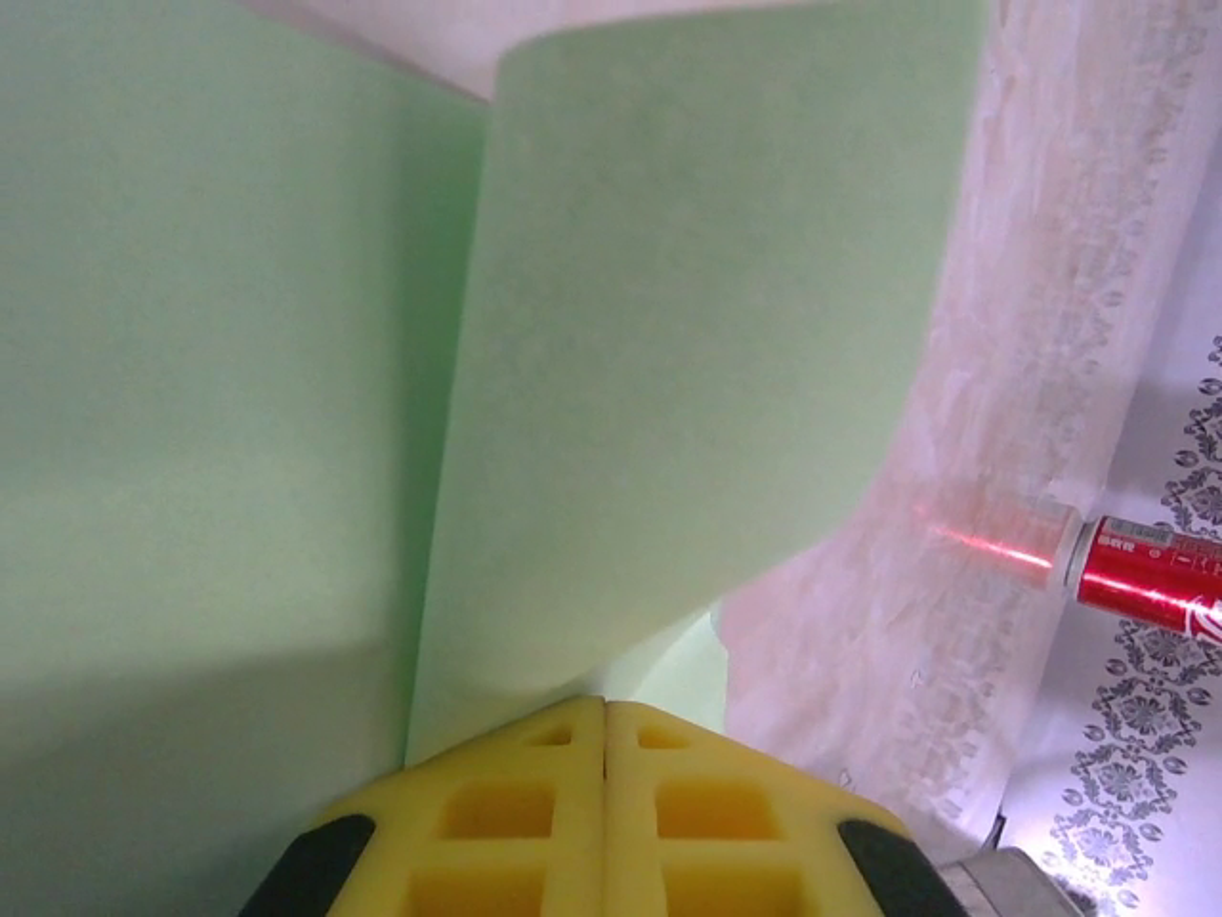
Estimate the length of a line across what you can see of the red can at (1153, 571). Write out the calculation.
True size ≈ 6.3 cm
Opposite edges: (1140, 620), (1164, 530)
Size in the image = √((1164 − 1140)² + (620 − 530)²) = 93 px
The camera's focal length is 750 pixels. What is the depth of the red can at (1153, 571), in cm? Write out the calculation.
Distance = focal length × true size / size in the image = 750 × 6.3 / 93 = 50.8 cm
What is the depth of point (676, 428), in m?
0.08
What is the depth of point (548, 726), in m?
0.08
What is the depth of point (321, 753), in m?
0.07
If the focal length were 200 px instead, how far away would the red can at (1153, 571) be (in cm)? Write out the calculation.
Distance = focal length × true size / size in the image = 200 × 6.3 / 93 = 13.5 cm
